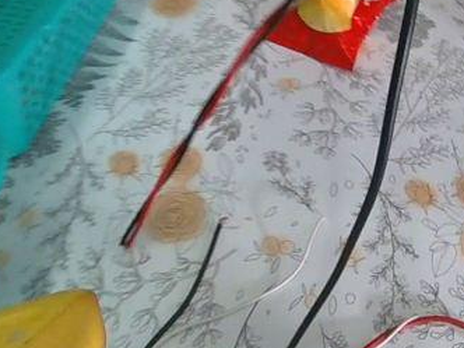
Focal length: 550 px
> If we only count the gripper's forward direction, how far is the red packet at (337, 49) from the fingertips (millimetres)?
347 millimeters
> does the teal basket at (2, 63) fall within 500 millimeters of gripper tips
yes
> Determine the left-right offset of the red packet at (337, 49) from the fingertips. (Unit: millimetres)
right: 19 millimeters
